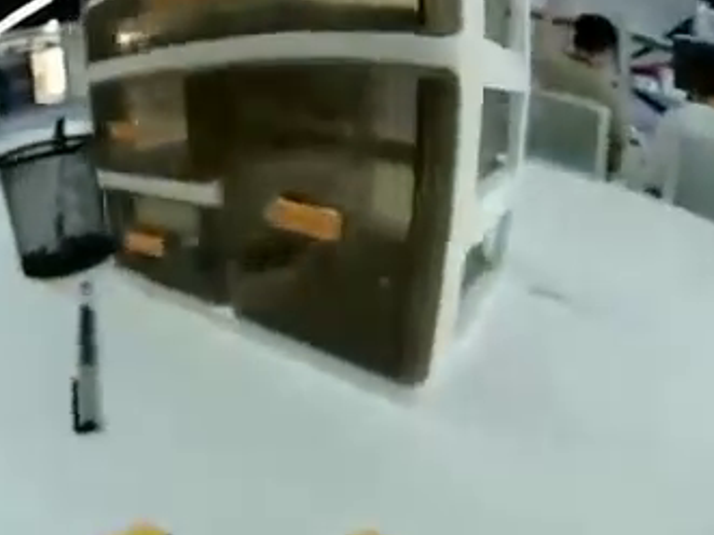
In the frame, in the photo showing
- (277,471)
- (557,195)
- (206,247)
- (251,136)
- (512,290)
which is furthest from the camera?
(557,195)

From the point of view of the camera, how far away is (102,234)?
31.4 cm

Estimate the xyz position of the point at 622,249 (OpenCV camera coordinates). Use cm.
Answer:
(28.5, -2.8, 42.9)

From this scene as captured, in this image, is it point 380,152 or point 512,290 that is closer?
point 380,152

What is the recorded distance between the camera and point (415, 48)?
142 millimetres

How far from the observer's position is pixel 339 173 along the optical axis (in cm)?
17.5

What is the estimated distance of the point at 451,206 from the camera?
161 millimetres

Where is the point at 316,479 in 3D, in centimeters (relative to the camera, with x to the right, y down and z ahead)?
(-1.3, 7.7, 15.4)

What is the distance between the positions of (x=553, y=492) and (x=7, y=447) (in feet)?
0.747

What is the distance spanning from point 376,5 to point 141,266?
21.3 centimetres

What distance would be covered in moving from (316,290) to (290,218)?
0.034 meters

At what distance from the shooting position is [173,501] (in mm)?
135

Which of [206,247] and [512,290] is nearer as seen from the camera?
[206,247]

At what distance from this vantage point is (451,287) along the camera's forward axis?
18.6 cm

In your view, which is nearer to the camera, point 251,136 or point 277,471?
point 277,471

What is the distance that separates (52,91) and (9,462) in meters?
5.951

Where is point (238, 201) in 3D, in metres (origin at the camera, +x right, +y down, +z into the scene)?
(-0.054, -0.031, 0.206)

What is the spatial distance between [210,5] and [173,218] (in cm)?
11.8

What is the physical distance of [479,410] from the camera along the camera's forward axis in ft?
0.645

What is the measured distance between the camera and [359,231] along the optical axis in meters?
0.181

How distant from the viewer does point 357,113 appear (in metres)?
0.162

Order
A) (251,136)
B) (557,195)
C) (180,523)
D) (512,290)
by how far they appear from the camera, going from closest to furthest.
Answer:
(180,523), (251,136), (512,290), (557,195)

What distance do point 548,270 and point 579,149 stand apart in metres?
1.624
